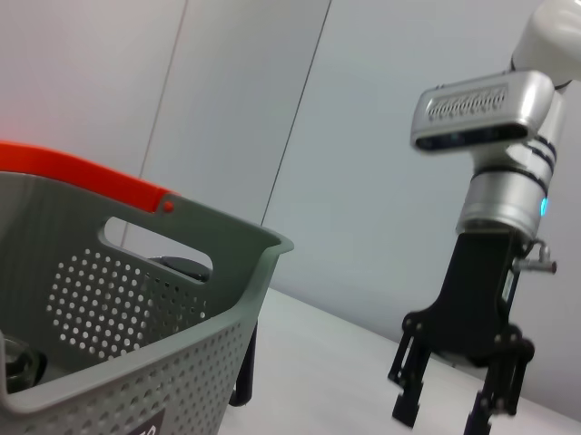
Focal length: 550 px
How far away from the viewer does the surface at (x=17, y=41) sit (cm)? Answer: 44
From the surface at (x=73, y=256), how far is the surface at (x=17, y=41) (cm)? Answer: 18
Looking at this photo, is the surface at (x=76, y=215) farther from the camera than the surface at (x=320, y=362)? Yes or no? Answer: No
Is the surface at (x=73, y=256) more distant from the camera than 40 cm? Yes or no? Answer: Yes
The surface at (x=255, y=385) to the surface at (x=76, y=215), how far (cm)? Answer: 26
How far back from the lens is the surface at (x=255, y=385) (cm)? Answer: 59
